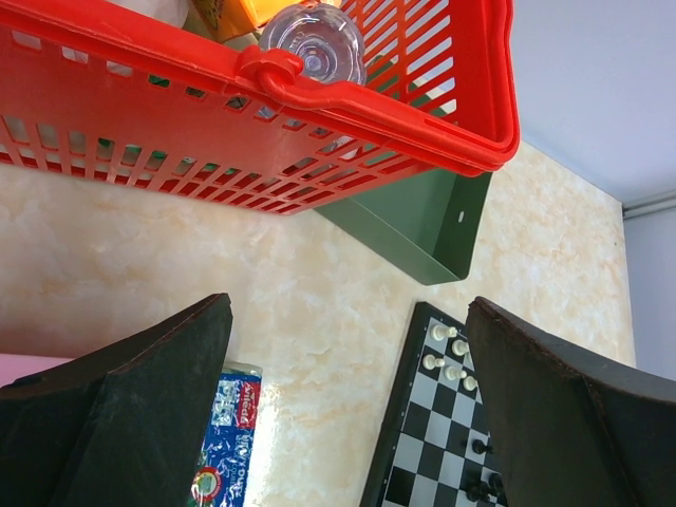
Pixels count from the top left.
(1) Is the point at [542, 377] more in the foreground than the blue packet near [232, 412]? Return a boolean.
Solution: true
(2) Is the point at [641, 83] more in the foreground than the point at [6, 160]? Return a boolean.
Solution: false
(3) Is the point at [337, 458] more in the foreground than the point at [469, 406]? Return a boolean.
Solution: true
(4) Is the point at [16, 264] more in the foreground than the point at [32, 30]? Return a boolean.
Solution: false
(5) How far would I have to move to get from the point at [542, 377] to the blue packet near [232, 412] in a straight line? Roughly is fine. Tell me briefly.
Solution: About 24 cm, straight-line.
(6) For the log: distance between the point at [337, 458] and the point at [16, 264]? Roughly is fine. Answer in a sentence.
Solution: I'd say 31 cm.
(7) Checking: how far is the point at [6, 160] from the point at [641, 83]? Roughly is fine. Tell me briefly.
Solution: About 71 cm.
